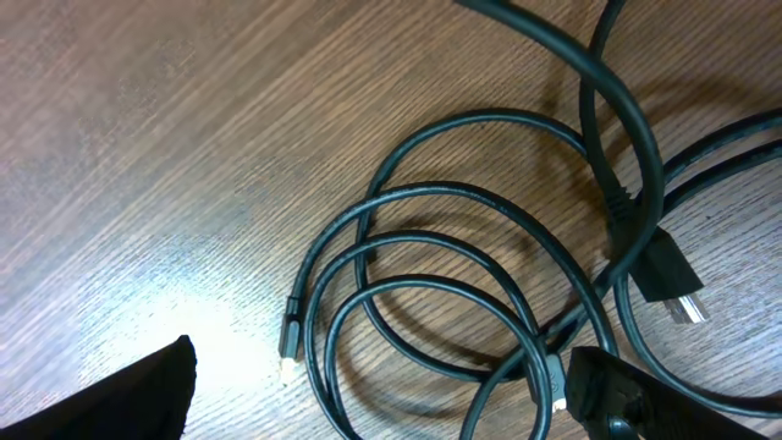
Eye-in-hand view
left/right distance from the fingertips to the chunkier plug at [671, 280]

Should be 95 mm right.

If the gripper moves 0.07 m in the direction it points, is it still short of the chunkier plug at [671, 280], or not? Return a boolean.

false

